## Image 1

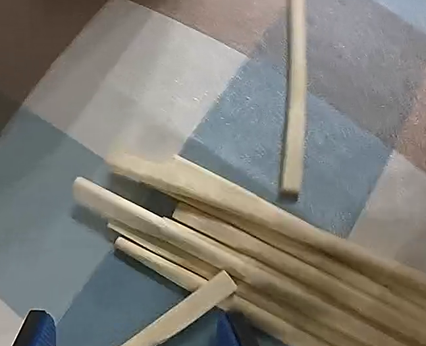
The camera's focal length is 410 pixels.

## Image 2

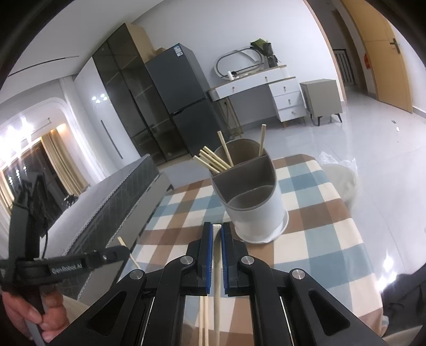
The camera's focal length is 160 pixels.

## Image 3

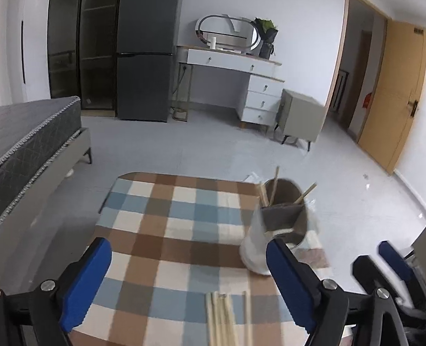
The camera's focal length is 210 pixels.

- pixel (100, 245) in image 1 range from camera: 122 millimeters.
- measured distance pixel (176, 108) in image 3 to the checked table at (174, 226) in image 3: 1894 millimeters.
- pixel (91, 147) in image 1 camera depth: 131 millimeters.
